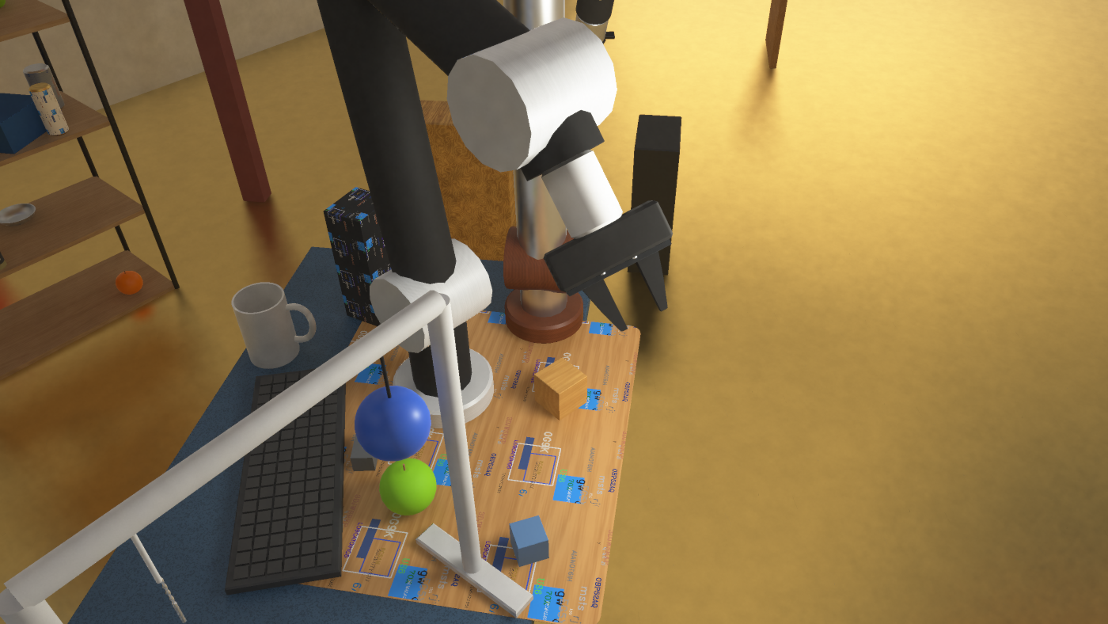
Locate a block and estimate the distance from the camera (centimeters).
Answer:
(529, 541), 94.9 centimeters

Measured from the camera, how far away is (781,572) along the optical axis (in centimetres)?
183.5

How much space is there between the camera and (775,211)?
2985 mm

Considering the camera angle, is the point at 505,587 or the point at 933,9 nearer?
the point at 505,587

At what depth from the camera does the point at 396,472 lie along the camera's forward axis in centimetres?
99.7

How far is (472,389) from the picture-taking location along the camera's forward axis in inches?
45.15

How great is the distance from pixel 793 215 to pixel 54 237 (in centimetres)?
240.6

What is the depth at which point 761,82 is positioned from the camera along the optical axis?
3848mm

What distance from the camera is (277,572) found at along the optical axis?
946 millimetres

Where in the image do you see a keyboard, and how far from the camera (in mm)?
(290,496), 1028 mm

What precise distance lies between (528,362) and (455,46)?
590 mm

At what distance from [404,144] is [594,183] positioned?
0.273 m

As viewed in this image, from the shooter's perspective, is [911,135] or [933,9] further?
[933,9]

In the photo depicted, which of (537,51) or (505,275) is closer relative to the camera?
(537,51)

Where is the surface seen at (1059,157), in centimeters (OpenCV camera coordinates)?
(203.1, -62.2, 326.9)

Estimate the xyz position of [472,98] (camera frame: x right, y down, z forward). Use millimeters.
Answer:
(-73, -193, 737)

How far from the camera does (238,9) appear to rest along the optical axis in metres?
4.041

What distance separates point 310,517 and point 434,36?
597 millimetres

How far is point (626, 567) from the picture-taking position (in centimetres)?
185.1
